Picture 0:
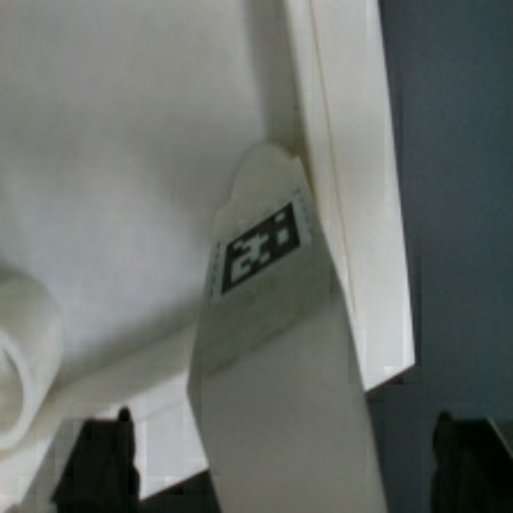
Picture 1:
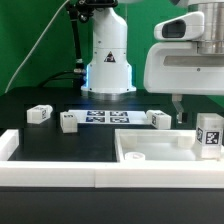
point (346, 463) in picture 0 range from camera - 8 cm.
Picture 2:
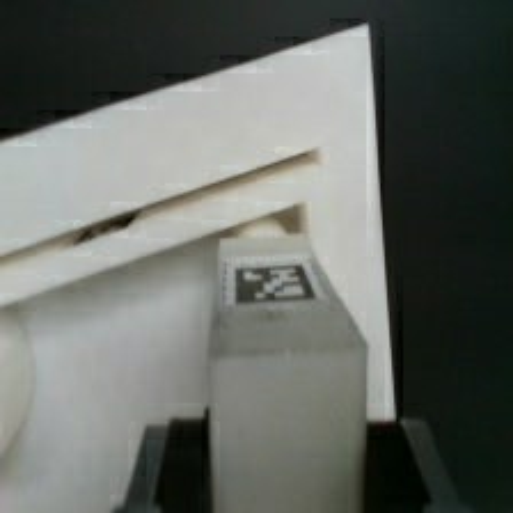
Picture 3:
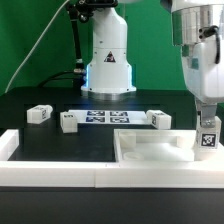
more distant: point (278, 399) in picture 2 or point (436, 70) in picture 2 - Point (436, 70) in picture 2.
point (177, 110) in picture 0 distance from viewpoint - 15 cm.
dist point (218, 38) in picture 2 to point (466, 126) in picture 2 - 11 cm.
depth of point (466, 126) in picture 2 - 15 cm.
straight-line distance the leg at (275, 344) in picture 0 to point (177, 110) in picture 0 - 9 cm.
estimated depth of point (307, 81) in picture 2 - 12 cm.
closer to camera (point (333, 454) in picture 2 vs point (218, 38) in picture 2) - Point (333, 454) in picture 2.
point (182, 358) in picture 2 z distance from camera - 16 cm.
